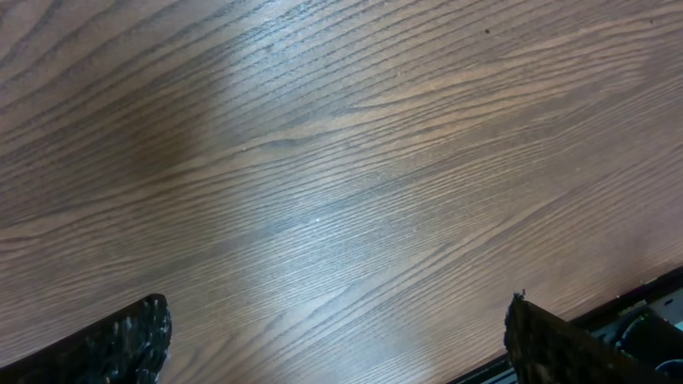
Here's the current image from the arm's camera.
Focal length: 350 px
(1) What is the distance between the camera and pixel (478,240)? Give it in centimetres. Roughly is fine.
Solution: 37 centimetres
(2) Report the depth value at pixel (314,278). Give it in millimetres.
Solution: 326 millimetres
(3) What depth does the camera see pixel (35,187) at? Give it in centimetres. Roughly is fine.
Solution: 24 centimetres
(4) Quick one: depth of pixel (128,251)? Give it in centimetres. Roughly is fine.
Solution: 27 centimetres
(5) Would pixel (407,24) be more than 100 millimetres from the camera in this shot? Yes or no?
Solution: Yes
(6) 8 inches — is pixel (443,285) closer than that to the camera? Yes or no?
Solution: No
